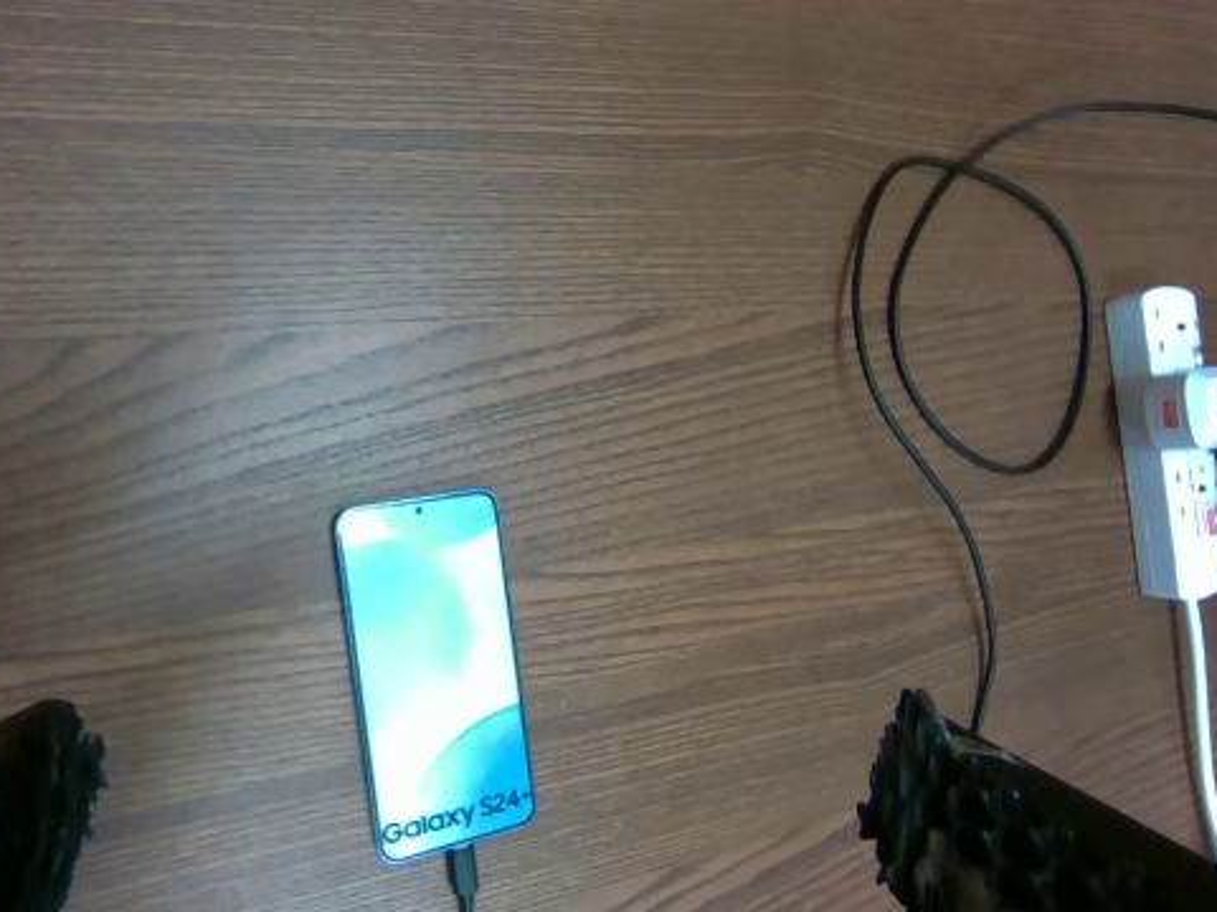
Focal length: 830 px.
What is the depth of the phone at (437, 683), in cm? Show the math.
Actual size ≈ 15.7 cm
Edges: (413, 500), (459, 845)
Apparent size = √((459 - 413)² + (845 - 500)²) = 348 px
Depth = focal length · actual size / apparent size = 830 · 15.7 / 348 = 37.4 cm
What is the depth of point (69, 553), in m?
0.327
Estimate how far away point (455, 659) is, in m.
0.372
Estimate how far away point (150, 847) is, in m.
0.333
